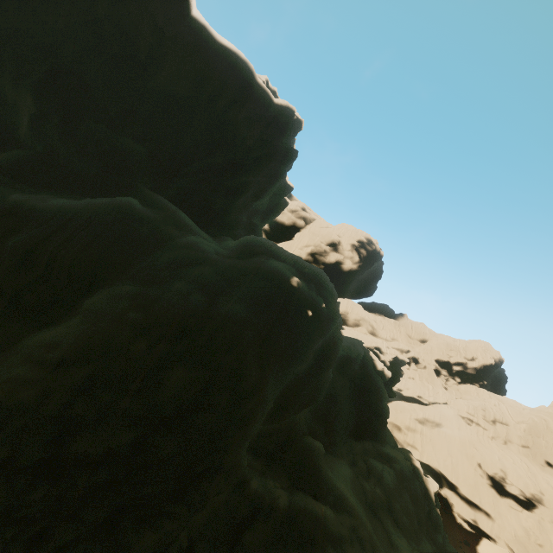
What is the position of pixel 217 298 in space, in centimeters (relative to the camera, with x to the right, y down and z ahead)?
(-342, 127, 1600)

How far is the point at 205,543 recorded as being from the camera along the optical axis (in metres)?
15.9

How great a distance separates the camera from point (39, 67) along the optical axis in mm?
19641

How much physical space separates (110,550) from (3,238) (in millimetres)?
18279

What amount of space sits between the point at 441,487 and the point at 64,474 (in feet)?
178

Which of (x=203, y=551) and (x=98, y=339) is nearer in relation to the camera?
(x=98, y=339)

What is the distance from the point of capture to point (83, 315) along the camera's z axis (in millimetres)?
14234

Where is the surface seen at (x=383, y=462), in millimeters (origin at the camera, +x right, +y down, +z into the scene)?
(10456, 18246, 27094)

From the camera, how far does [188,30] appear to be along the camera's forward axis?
971 inches

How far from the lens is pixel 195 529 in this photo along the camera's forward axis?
52.9 feet

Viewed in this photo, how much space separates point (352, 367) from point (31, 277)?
28.3 m

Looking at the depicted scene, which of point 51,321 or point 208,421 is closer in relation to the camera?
point 208,421

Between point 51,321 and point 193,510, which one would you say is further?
point 51,321

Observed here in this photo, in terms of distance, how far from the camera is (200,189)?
28.1m

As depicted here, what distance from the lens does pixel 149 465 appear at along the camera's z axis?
1200cm

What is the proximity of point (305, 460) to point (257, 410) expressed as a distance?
426 inches

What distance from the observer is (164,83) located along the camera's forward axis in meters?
25.4

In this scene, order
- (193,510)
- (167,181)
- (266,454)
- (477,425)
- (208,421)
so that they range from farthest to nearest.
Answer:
(477,425), (167,181), (266,454), (193,510), (208,421)

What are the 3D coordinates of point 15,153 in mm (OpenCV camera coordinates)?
(-19113, -9004, 20219)

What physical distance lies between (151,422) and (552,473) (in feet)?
195

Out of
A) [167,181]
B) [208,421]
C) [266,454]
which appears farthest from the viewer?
[167,181]

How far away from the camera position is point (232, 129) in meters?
27.9

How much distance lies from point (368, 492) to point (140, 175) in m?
32.6
